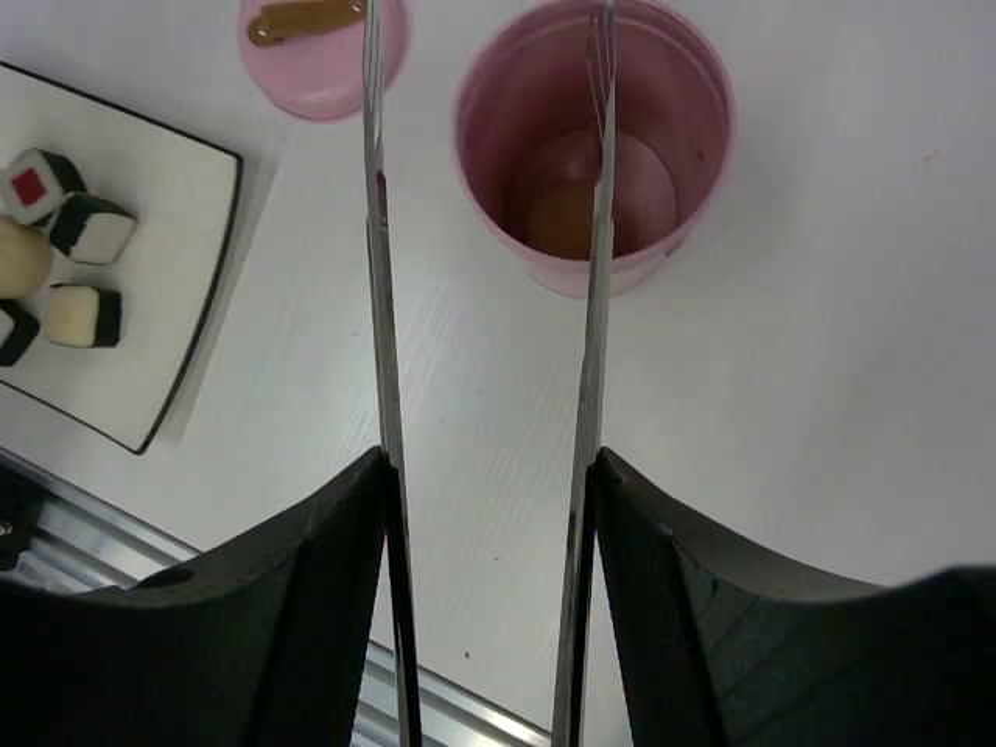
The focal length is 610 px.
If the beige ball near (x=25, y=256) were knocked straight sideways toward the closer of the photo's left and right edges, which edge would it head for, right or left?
left
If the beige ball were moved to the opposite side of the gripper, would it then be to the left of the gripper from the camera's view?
no
